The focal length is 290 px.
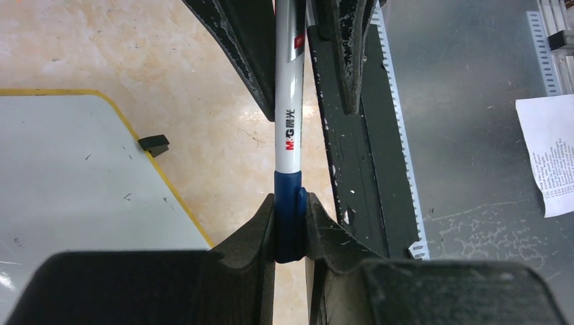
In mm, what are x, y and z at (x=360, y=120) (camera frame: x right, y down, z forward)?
(98, -61, 420)

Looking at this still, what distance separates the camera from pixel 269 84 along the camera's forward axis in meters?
0.104

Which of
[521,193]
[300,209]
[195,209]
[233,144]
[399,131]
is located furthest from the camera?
[521,193]

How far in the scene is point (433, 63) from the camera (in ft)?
1.564

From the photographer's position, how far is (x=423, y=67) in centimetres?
46.9

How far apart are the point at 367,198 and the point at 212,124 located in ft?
0.747

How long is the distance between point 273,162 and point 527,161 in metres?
0.459

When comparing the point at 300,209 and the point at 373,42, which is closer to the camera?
the point at 300,209

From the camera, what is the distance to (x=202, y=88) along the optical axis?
0.360 m

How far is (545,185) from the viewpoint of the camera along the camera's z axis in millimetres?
512

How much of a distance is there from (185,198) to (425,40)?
0.443 m

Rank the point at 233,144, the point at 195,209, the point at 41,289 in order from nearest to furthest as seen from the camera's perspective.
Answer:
the point at 41,289, the point at 195,209, the point at 233,144

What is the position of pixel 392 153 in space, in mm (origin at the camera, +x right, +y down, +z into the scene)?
(147, -13, 425)

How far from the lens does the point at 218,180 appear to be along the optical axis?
349mm

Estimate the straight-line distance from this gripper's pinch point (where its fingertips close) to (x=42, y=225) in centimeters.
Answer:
16.8

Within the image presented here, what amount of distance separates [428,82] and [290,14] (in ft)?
1.436

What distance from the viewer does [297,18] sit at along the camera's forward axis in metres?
0.098

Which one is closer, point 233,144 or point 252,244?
point 252,244

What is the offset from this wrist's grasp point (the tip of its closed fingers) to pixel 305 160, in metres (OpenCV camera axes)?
(0.018, -0.022, 0.238)

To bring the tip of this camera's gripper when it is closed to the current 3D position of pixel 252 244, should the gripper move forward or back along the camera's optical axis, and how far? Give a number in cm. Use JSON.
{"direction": "back", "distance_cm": 6.6}

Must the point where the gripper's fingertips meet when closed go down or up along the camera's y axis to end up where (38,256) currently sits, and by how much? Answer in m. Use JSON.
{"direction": "down", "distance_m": 0.038}

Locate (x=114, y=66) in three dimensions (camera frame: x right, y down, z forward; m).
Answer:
(-0.204, -0.110, 0.332)

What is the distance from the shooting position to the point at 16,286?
16.3cm

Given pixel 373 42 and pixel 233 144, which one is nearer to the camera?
pixel 233 144

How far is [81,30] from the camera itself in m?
0.327

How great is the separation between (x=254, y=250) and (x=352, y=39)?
6.6cm

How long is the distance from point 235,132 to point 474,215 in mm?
386
